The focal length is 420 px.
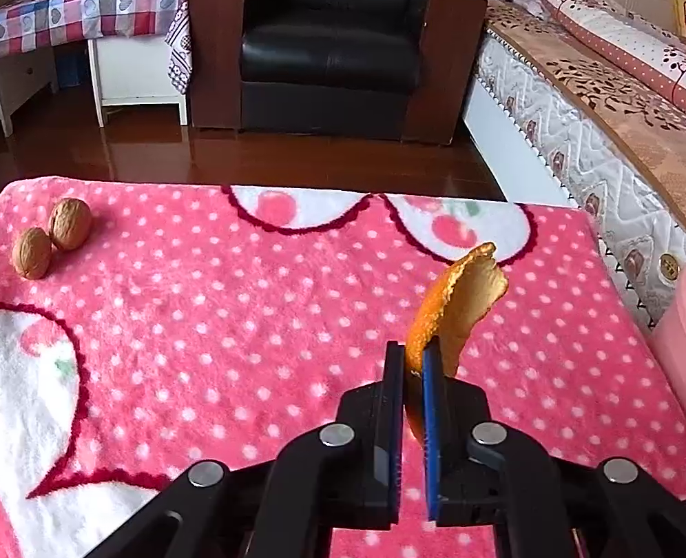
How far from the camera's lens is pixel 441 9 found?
3.379 feet

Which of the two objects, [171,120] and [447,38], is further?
[171,120]

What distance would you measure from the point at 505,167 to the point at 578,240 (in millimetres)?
802

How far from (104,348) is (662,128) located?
2.722 feet

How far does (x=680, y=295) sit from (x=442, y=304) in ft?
0.81

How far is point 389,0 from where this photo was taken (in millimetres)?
1316

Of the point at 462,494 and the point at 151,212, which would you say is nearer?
the point at 462,494

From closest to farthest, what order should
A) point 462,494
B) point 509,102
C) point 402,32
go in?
point 462,494 → point 509,102 → point 402,32

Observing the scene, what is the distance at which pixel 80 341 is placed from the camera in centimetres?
22.0

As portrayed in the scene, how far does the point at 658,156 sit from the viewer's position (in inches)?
19.47

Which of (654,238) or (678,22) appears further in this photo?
(678,22)

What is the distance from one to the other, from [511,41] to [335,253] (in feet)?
3.25

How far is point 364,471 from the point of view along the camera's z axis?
0.254 ft

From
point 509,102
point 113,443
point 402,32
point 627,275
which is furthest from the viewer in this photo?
point 402,32

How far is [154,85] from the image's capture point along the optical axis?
48.86 inches

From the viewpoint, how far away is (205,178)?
1.18 m

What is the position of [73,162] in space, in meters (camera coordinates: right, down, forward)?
(-0.942, -0.362, 1.202)

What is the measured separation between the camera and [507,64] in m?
0.98

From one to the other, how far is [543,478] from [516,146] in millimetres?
1044

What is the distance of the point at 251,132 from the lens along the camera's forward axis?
1.35 meters

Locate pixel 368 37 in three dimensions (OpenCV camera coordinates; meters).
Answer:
(0.055, -0.731, 1.143)

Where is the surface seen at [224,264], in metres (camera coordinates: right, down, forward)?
(-0.078, -0.009, 0.272)

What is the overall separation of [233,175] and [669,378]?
1171 mm
